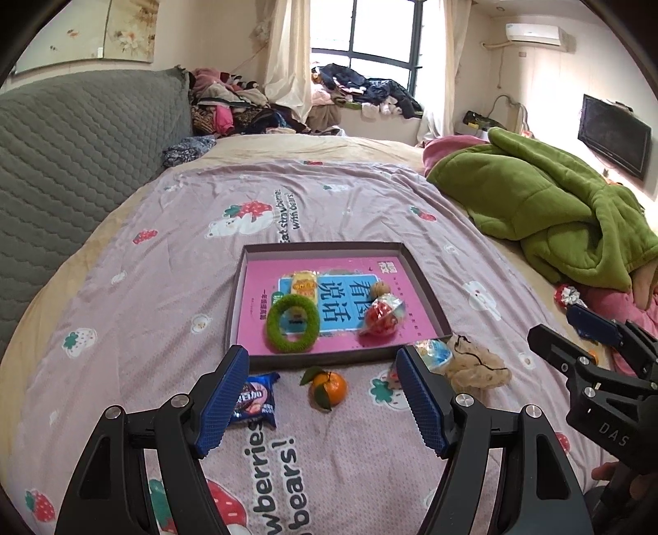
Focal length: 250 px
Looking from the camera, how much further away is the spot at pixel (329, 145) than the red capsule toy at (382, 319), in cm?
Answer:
roughly 89.2 cm
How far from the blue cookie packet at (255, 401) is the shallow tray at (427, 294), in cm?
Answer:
roughly 29.9 cm
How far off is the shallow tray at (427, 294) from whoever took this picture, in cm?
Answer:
roughly 38.7 cm
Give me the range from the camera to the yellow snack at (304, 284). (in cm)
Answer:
roughly 37.3 cm
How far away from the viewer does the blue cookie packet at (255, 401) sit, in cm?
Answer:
roughly 24.4 cm
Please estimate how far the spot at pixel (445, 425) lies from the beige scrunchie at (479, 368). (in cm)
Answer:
roughly 23.7 cm
